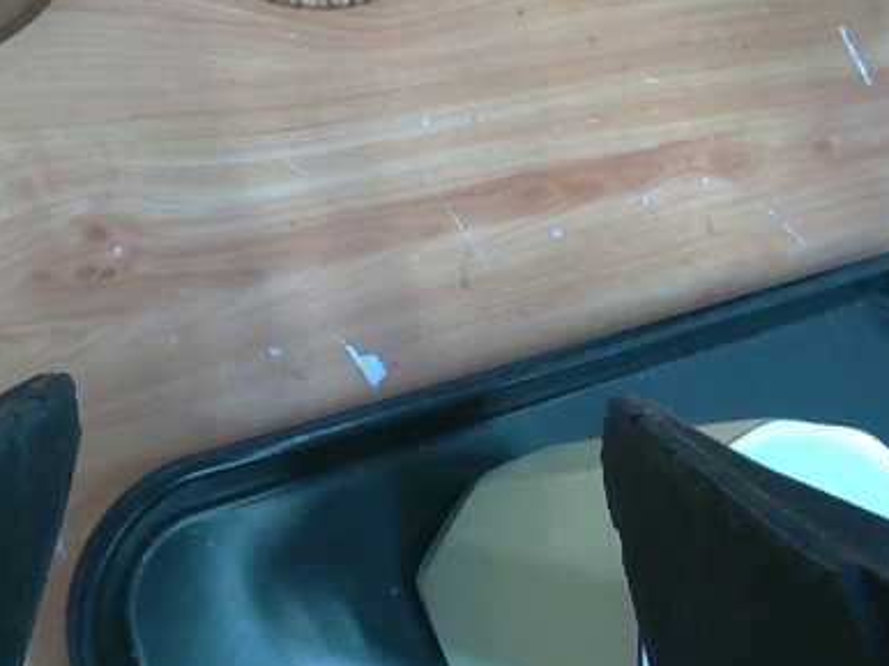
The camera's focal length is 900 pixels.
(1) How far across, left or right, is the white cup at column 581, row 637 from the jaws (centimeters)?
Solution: 4.5 right
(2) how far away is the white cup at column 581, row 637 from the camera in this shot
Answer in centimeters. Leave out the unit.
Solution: 16.4
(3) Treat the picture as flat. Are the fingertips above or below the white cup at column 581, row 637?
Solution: above
